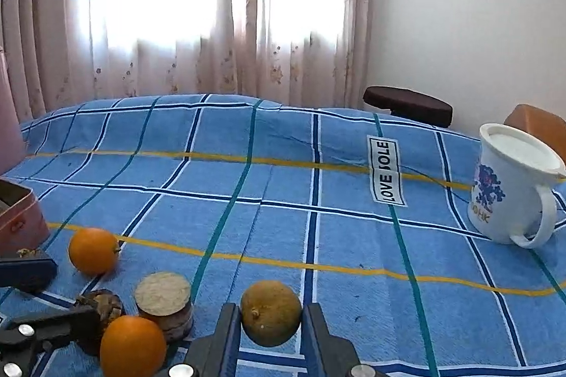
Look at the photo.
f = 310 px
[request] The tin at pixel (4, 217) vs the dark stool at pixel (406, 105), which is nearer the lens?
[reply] The tin is closer.
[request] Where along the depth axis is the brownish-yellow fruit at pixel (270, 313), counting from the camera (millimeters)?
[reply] The brownish-yellow fruit at pixel (270, 313) sits about 110 millimeters away.
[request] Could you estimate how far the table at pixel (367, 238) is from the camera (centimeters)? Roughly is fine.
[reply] About 25 centimeters from the camera.
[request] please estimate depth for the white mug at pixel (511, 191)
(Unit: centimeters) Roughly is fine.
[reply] Its depth is about 22 centimeters.
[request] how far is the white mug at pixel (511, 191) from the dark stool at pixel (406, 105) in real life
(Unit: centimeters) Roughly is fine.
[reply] ~176 centimeters
